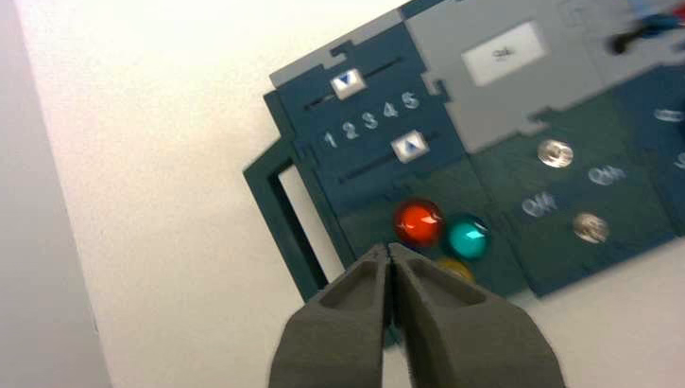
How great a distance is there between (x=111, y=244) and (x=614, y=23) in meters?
0.458

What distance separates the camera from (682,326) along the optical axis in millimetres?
333

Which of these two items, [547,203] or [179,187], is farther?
[179,187]

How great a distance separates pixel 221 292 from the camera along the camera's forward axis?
0.395 metres

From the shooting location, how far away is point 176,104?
389mm

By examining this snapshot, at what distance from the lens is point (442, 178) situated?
0.271 metres

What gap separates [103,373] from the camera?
0.415 meters

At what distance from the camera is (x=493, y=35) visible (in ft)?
0.859

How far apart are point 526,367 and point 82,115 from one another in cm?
45.1

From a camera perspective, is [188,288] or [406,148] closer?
[406,148]

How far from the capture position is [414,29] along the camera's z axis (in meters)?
0.268

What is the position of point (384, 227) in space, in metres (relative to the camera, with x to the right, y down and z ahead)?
(0.029, 0.023, 0.279)

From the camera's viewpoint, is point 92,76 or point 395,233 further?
point 92,76

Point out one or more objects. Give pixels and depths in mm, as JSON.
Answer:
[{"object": "top slider", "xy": [348, 83], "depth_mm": 272}]

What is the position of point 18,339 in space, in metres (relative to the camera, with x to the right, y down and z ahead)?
(-0.275, 0.123, 0.360)

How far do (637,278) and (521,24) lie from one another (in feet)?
0.790

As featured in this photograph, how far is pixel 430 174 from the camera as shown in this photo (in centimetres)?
27.2

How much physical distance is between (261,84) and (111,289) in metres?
0.249
